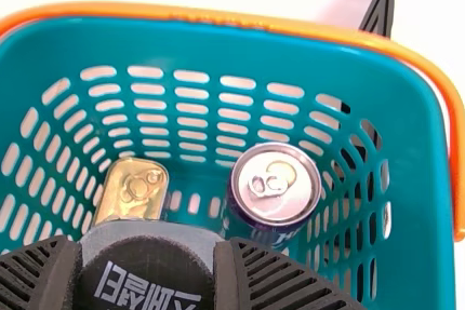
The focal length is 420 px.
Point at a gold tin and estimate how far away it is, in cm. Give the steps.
Position in the image: (135, 187)
Edges: (104, 188), (162, 202)
Size in the image = √((162 - 104)² + (202 - 188)²) = 60 px
Actual size ≈ 5.3 cm
Depth = focal length · actual size / size in the image = 420 · 5.3 / 60 = 37.1 cm
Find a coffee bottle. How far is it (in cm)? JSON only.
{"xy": [144, 306], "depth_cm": 11.0}
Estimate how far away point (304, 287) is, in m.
0.098
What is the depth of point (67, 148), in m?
0.340
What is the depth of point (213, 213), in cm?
41.5
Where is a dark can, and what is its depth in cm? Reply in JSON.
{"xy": [276, 185], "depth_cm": 25.8}
